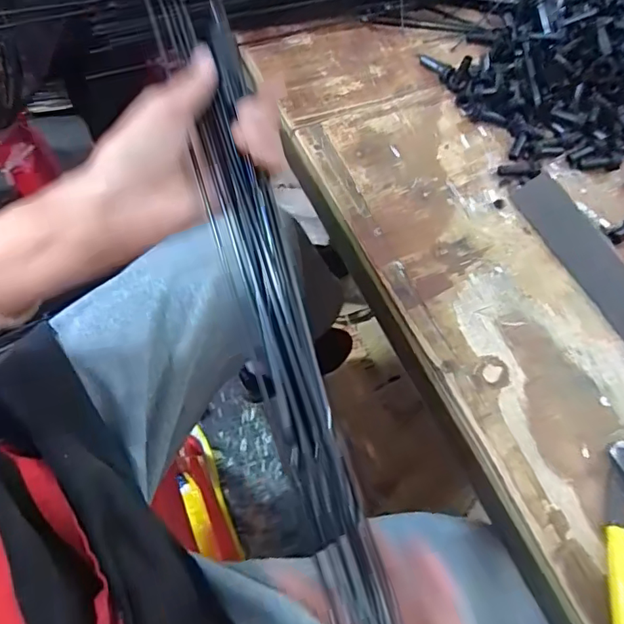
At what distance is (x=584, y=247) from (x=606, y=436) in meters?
0.17

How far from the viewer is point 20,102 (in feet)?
2.31

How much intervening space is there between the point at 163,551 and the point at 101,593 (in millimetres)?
57

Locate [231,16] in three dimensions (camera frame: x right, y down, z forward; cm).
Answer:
(-8.5, -31.0, 49.0)

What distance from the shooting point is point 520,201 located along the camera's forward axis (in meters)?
0.49

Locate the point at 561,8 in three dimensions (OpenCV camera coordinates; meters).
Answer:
(0.270, -0.330, 0.537)

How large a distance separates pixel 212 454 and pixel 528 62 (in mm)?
877

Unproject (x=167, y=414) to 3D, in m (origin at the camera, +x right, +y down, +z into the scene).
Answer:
(-0.139, 0.095, 0.489)

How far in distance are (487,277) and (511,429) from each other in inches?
4.92

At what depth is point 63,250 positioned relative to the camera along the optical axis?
0.27 metres

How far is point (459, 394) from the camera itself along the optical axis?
1.360 ft

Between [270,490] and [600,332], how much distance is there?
76.8 cm

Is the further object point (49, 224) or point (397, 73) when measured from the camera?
point (397, 73)

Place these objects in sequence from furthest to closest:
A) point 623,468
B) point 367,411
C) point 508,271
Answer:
point 367,411
point 508,271
point 623,468

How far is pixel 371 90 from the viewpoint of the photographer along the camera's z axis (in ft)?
1.69

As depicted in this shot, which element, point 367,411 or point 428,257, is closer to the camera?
point 428,257

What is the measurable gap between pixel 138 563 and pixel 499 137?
19.83 inches

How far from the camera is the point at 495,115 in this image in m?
0.51

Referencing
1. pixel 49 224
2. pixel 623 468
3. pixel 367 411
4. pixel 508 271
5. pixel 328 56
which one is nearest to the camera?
pixel 49 224

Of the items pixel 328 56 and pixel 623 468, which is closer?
pixel 623 468

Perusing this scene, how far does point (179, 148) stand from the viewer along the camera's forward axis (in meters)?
0.28

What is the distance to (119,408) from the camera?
1.575ft

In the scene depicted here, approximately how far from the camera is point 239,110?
27.3 centimetres
